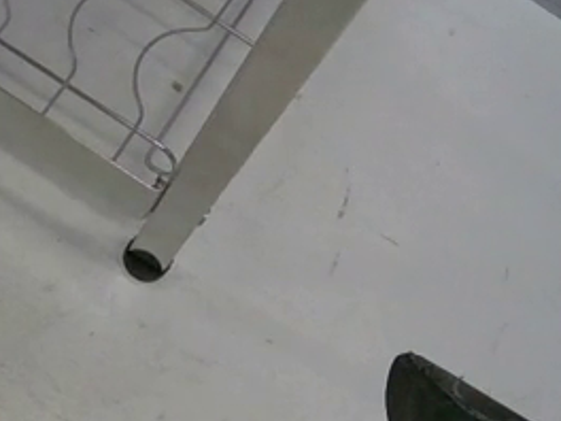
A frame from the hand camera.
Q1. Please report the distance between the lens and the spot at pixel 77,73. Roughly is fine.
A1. 44 cm

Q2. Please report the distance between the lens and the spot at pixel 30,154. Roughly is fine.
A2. 41 cm

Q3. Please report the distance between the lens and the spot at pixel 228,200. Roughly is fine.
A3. 44 cm

